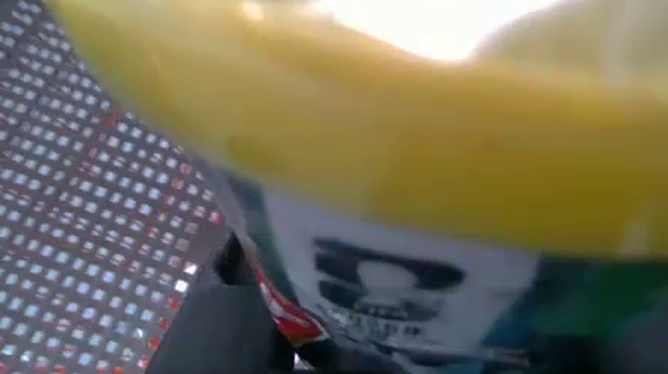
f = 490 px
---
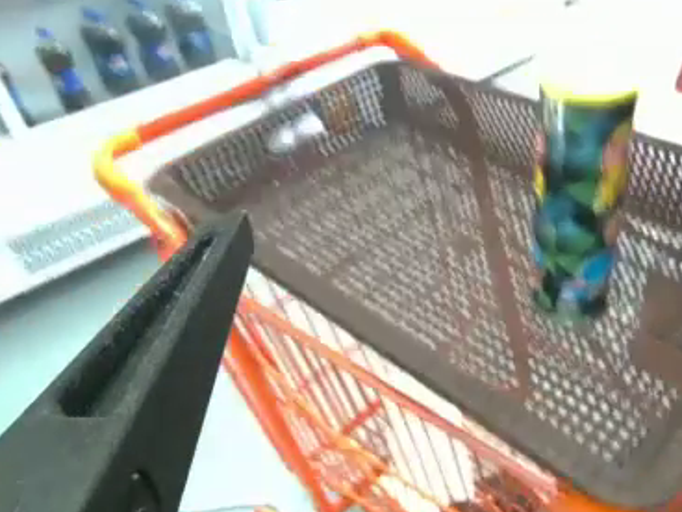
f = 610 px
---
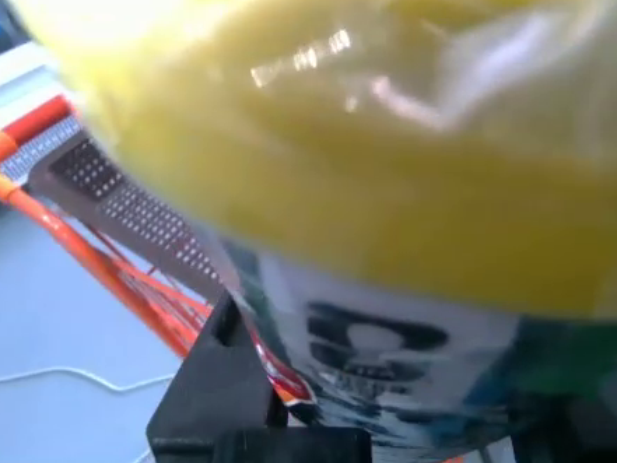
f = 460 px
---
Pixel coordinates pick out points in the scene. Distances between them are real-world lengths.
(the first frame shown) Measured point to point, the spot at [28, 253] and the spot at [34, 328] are 4.6 cm apart.
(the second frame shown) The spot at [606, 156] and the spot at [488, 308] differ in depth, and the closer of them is the spot at [606, 156].
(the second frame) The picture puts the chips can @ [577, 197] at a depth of 41.1 cm.
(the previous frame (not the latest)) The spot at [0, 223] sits 174.9 cm from the camera.
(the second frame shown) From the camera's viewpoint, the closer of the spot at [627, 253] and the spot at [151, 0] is the spot at [627, 253].
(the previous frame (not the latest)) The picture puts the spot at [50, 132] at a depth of 175.9 cm.
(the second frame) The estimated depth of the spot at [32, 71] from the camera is 176.7 cm.
